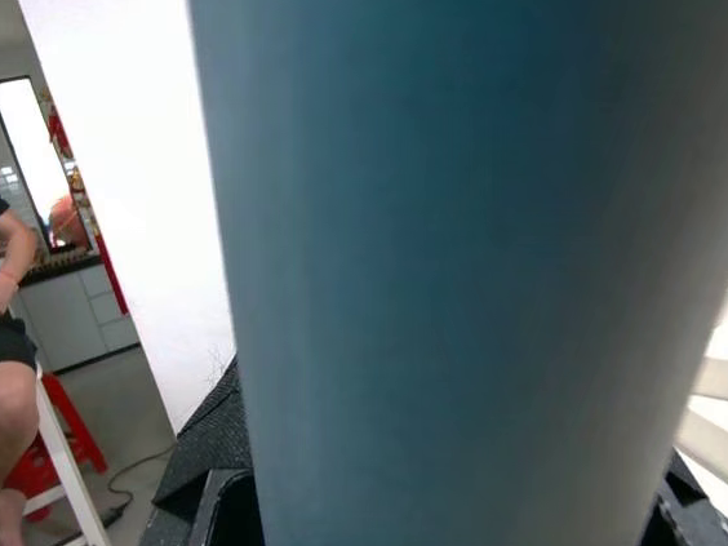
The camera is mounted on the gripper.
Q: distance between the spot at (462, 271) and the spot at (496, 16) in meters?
0.02 m
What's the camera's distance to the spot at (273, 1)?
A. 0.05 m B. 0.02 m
A. 0.05 m
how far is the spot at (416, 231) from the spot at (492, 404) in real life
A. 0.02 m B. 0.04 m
A. 0.02 m
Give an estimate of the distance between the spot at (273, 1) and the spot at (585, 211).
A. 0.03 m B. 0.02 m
A. 0.03 m
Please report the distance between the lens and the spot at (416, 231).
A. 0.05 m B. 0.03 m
A. 0.05 m
